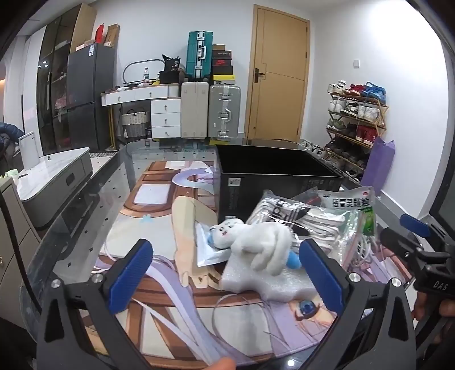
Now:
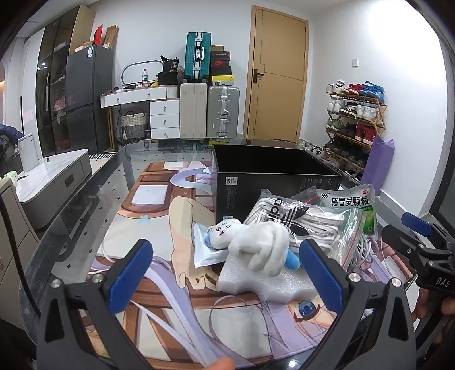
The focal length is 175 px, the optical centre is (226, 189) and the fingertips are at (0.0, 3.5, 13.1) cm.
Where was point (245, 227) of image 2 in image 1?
[247, 227]
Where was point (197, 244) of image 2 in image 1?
[200, 243]
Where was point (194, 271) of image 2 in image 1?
[196, 270]
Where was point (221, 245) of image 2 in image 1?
[223, 244]
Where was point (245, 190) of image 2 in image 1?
[247, 190]
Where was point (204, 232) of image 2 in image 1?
[206, 232]
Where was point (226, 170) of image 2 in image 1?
[229, 170]
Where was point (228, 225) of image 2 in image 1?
[231, 225]
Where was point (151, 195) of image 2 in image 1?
[154, 195]
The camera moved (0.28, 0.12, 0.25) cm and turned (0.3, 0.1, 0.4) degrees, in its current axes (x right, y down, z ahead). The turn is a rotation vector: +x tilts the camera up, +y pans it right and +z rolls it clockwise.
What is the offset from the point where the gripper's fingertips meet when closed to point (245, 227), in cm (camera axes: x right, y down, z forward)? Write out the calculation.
In image 1: (247, 227)
Lens distortion: small
Without the rotation = (247, 227) rotated by (-0.3, -0.1, -0.4) degrees = (247, 228)
Disparity in x = 247 - 245 = 2 px, too small to triangulate
Depth by eye ≈ 15.1 cm
Right of the camera = (x - centre x) × depth / focal length = (245 - 226) × 15.1 / 175 = 1.6 cm
Down from the camera = (y - centre y) × depth / focal length = (227 - 189) × 15.1 / 175 = 3.3 cm
From the fingertips = (right, down, depth) - fingertips = (1.6, 3.3, 15.1) - (0.0, 3.5, 13.1) = (1.6, -0.2, 2.0) cm
Would closing now pinch that exact spot? no
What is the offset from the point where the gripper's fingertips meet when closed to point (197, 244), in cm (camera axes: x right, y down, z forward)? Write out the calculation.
In image 1: (200, 243)
Lens distortion: small
Without the rotation = (200, 243) rotated by (-0.3, -0.1, -0.4) degrees = (200, 244)
Disparity in x = 200 - 197 = 3 px, too small to triangulate
Depth by eye ≈ 17.4 cm
Right of the camera ≈ -3.0 cm
Down from the camera ≈ 5.7 cm
From the fingertips = (right, down, depth) - fingertips = (-3.0, 5.7, 17.4) - (0.0, 3.5, 13.1) = (-3.0, 2.2, 4.3) cm
Would closing now pinch that exact spot? no
